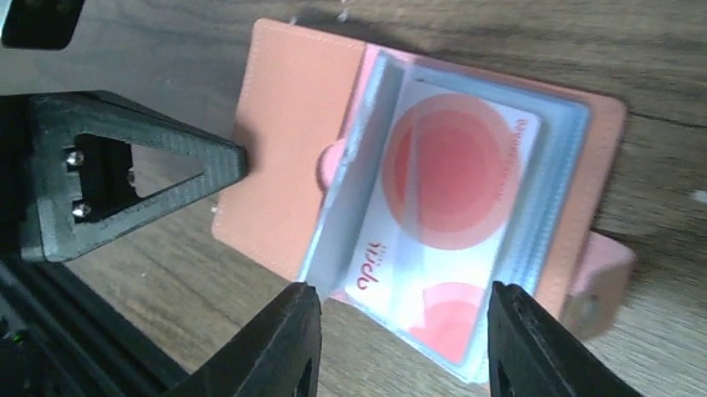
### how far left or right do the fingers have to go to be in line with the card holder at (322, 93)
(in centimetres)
Left by 3.3cm.

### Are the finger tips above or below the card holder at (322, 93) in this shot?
Below.

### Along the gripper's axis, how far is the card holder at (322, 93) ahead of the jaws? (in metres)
0.115m.

